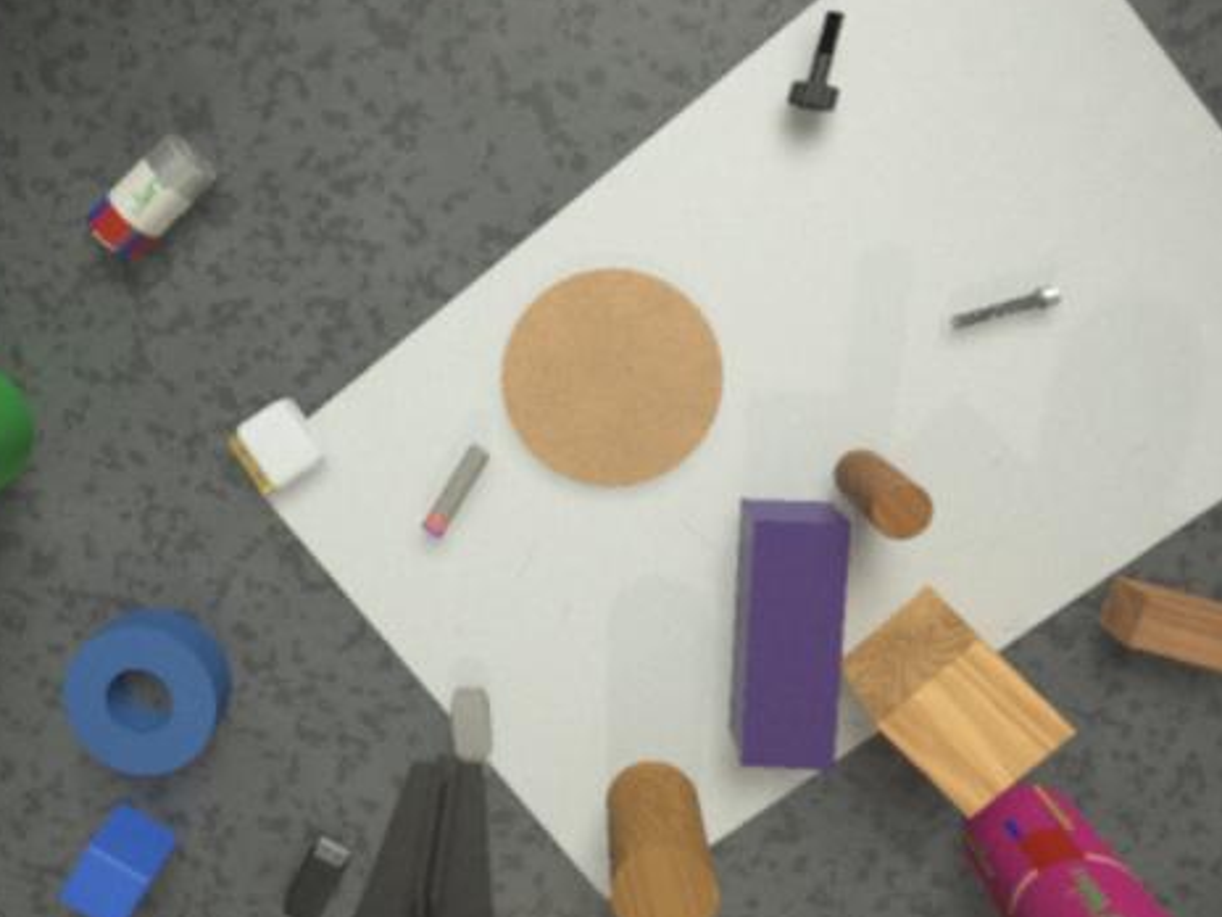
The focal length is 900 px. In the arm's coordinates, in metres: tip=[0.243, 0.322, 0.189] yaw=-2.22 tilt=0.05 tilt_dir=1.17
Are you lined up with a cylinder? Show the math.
Cylinder: at (883, 494)
Where the gripper would land: (536, 404)
Offset right in the image ≈ 0.131 m
Offset up in the image ≈ -0.022 m
Image right, in the arm's axes = (cos(yaw), sin(yaw)) = (cos(-2.22), sin(-2.22)) = (-0.605, -0.797)
Image up, in the arm's axes = (-sin(yaw), cos(yaw)) = (0.797, -0.605)
Move = offset right × image right + offset up × image up = 0.131 × (-0.605, -0.797) + (-0.022) × (0.797, -0.605) = (-0.097, -0.091) m
Target = tip + move = (0.243, 0.322) + (-0.097, -0.091) = (0.146, 0.231) m
Length of the move = √((-0.097)² + (-0.091)²) = 0.133 m
Lined up (within 0.02 m)? 0.133 ≥ 0.02, so no
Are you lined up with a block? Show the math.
Block: at (788, 633)
Where the gripper would land: (536, 404)
Offset right in the image ≈ 0.105 m
Offset up in the image ≈ -0.089 m
Image right, in the arm's axes = (cos(yaw), sin(yaw)) = (cos(-2.22), sin(-2.22)) = (-0.605, -0.797)
Image up, in the arm's axes = (-sin(yaw), cos(yaw)) = (0.797, -0.605)
Move = offset right × image right + offset up × image up = 0.105 × (-0.605, -0.797) + (-0.089) × (0.797, -0.605) = (-0.134, -0.030) m
Target = tip + move = (0.243, 0.322) + (-0.134, -0.030) = (0.109, 0.292) m
Length of the move = √((-0.134)² + (-0.030)²) = 0.137 m
Lined up (within 0.02 m)? 0.137 ≥ 0.02, so no
